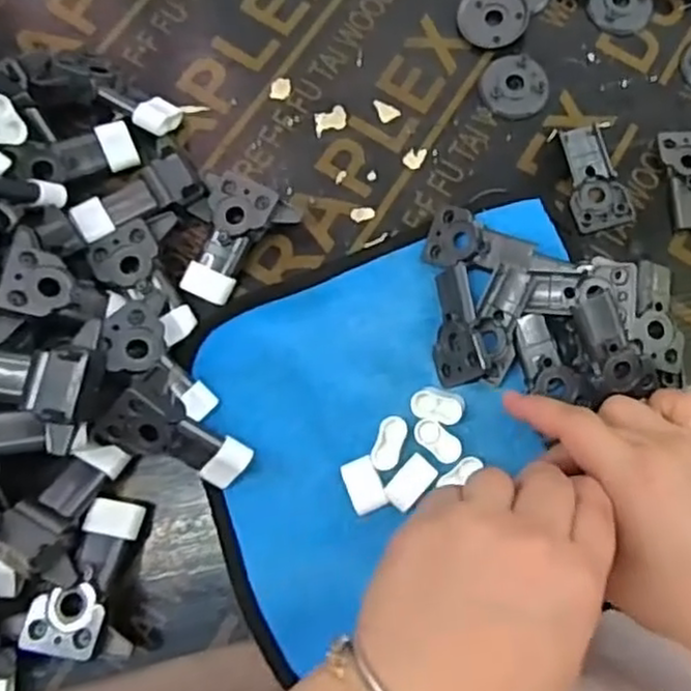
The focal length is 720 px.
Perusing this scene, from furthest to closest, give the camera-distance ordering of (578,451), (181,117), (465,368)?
(181,117), (465,368), (578,451)

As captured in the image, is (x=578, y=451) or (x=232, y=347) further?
(x=232, y=347)

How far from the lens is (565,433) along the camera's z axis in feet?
1.037

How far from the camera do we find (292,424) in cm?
38.5

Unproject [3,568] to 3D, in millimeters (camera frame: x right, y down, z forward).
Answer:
(-149, 97, 383)

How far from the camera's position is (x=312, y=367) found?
38.4cm

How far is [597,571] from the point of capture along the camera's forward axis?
0.847 ft

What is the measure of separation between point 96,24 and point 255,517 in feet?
0.988

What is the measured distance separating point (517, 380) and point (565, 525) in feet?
0.378

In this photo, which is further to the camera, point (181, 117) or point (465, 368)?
point (181, 117)

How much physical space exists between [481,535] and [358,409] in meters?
0.136

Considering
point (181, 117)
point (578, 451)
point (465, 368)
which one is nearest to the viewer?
point (578, 451)

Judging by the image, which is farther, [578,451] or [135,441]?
[135,441]

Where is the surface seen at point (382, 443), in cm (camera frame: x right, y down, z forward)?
(2.3, 4.7, 37.2)

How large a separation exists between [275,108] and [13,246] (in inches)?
6.05

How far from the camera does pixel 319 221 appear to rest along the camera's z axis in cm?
40.8

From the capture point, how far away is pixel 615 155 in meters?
0.387

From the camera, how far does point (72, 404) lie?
34.5cm

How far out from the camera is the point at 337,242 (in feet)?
1.328

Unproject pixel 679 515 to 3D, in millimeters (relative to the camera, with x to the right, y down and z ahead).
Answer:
(136, 68, 282)

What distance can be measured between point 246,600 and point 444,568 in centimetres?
13.9

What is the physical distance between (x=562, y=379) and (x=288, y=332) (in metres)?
0.142

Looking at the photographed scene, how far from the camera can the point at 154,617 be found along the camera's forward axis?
39.1cm
